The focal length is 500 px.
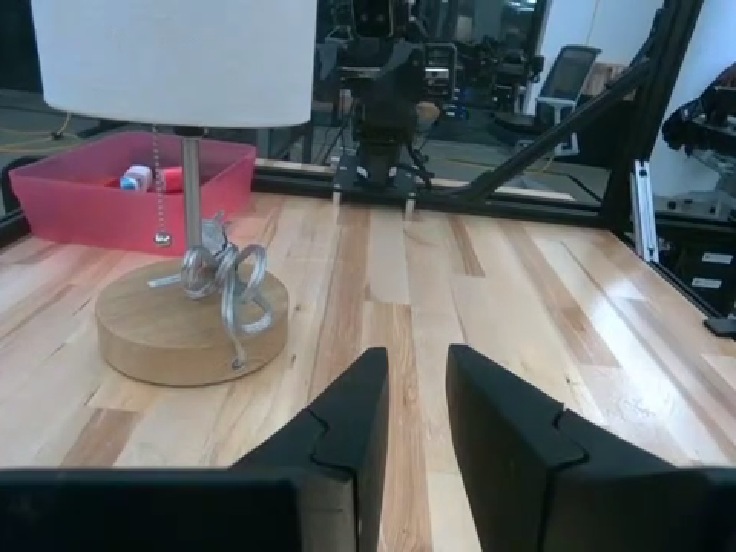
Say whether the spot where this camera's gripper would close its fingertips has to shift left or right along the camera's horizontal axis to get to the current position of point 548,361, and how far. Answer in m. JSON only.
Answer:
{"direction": "right", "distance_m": 0.140}

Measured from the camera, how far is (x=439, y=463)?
0.301 m

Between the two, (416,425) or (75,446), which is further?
(416,425)

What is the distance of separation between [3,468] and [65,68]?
0.711 ft

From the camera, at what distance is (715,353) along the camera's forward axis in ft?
1.488

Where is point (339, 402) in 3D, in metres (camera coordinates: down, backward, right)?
(0.020, -0.077, -0.004)

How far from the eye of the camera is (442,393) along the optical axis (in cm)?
36.3

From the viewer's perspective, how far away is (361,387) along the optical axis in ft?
0.271

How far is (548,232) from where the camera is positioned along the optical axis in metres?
0.719

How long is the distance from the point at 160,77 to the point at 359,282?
296 mm

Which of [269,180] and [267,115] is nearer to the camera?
[267,115]

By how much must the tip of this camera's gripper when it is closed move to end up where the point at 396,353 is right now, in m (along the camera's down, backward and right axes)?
(0.042, -0.293, 0.011)

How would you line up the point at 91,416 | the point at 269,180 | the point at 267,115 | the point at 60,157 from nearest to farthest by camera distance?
the point at 267,115
the point at 91,416
the point at 60,157
the point at 269,180

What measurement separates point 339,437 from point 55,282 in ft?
1.547

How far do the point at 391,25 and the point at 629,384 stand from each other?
42.4 cm

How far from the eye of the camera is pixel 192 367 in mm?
334

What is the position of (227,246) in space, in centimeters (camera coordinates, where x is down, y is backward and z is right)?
(-2.2, -37.0, -10.3)

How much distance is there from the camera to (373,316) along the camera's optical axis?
1.484 ft

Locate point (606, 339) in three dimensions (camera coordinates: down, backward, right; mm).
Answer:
(59, -457, 223)

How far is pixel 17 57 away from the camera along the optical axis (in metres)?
4.501

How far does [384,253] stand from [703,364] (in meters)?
0.335

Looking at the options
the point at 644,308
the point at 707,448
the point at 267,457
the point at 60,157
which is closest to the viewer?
the point at 267,457

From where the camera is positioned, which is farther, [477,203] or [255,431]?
[477,203]

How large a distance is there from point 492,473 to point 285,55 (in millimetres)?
261

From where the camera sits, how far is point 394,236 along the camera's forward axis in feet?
2.104

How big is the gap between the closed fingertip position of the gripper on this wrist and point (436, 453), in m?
0.222

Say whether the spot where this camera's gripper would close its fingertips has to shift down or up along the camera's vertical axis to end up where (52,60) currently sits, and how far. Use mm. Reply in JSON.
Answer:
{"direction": "up", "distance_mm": 135}
